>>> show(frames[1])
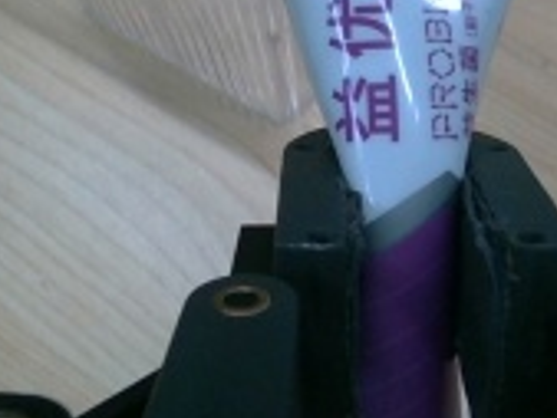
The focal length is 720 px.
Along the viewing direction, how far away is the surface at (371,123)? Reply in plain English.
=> It's about 3.4 in away.
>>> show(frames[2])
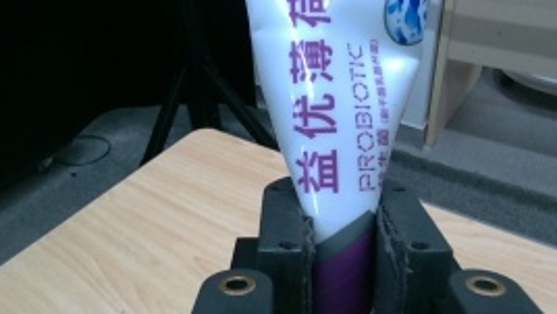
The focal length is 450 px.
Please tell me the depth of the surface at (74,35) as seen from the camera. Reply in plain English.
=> The camera is 57.6 in from the surface at (74,35).
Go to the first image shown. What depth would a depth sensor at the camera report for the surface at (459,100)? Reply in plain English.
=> Somewhere near 3.4 in.
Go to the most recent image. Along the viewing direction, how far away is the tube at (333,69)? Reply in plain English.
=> Close to 3.3 in.
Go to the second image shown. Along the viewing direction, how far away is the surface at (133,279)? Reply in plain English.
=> It's about 16.6 in away.
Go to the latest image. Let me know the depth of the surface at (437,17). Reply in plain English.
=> I'd estimate 51.7 in.
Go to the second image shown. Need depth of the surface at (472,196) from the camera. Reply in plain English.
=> About 52.9 in.
